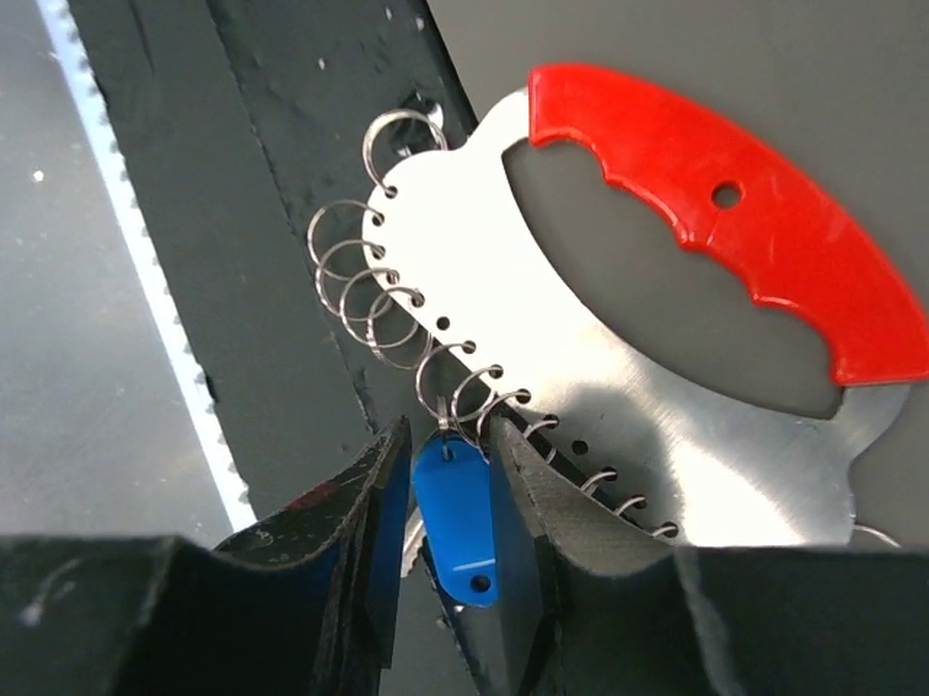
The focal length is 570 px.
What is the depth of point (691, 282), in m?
0.14
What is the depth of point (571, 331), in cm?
14.9
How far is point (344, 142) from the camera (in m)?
0.17
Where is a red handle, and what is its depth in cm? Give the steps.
Pixel: (804, 260)
Edge pixels: (707, 253), (781, 159)
Span in pixels = √((781 - 707)² + (253 - 159)²) = 120 px
Real span ≈ 2.6 cm
Depth = focal length · real span / span in pixels = 570 · 2.6 / 120 = 12.3 cm
